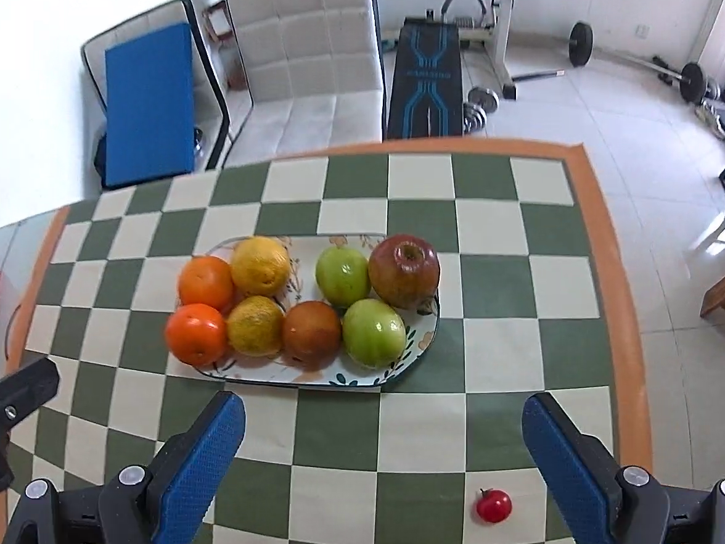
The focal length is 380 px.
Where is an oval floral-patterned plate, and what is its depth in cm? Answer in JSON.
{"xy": [341, 372], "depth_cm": 34.2}
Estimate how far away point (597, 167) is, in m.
1.376
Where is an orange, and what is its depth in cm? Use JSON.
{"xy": [194, 330], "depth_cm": 31.1}
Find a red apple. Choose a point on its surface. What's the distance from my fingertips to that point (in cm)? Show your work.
Where the fingertips would meet: pixel (384, 396), depth: about 12.9 cm
Red apple: pixel (403, 266), depth: about 31.4 cm
Forward = object depth - fingertip depth = 31.4 - 12.9 = 18.5 cm
Right of the fingertips: about 1.7 cm
Down from the fingertips: about -5.7 cm
Total distance = sqrt(forward^2 + right^2 + down^2) = sqrt(18.5^2 + 1.7^2 + (-5.7)^2) = 19.4 cm
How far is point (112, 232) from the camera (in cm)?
46.2
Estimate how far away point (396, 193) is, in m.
0.445
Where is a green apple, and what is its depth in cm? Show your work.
Pixel: (372, 327)
Edge pixels: (374, 299), (374, 367)
Size in pixels = 367 - 299 = 68 px
Actual size: about 5.9 cm
Depth = focal length * actual size / size in pixels = 380 * 5.9 / 68 = 33.0 cm
